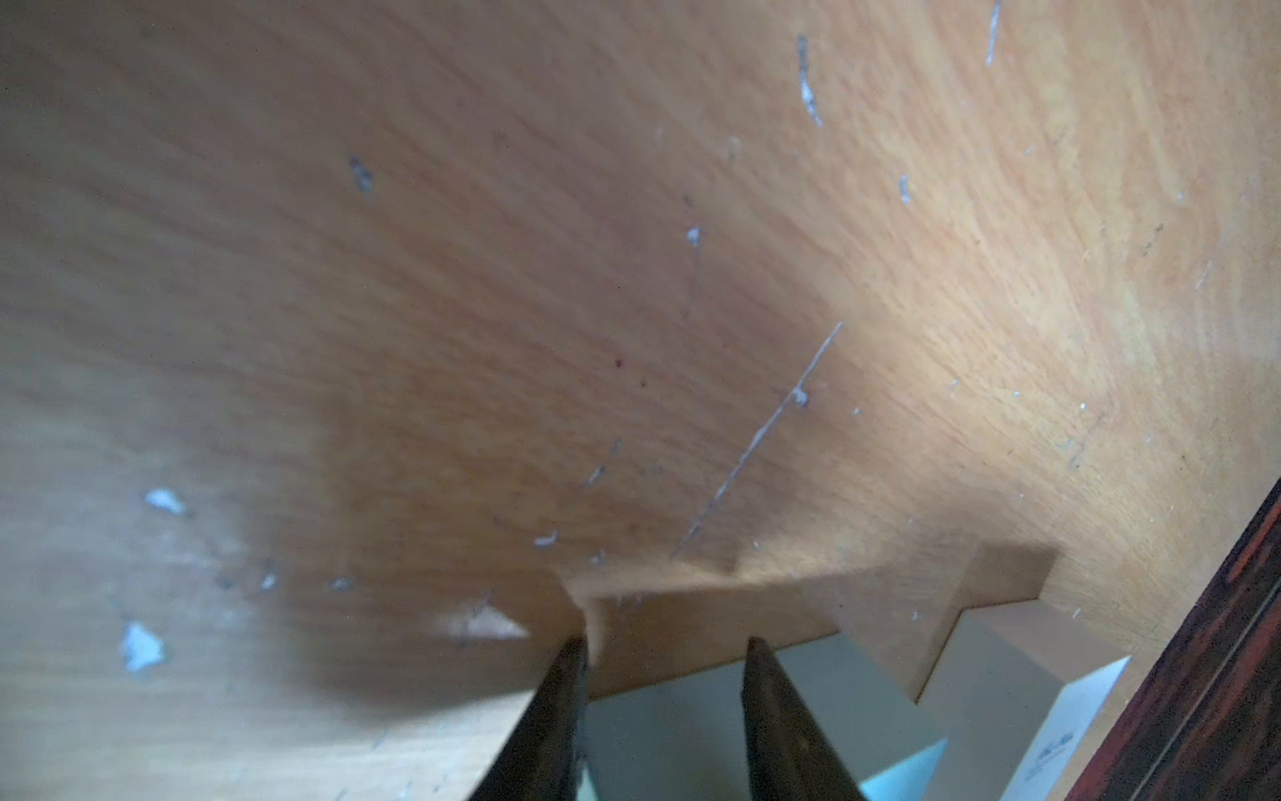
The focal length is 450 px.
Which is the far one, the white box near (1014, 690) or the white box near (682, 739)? The white box near (1014, 690)
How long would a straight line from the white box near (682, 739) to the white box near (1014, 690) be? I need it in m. 0.151 m
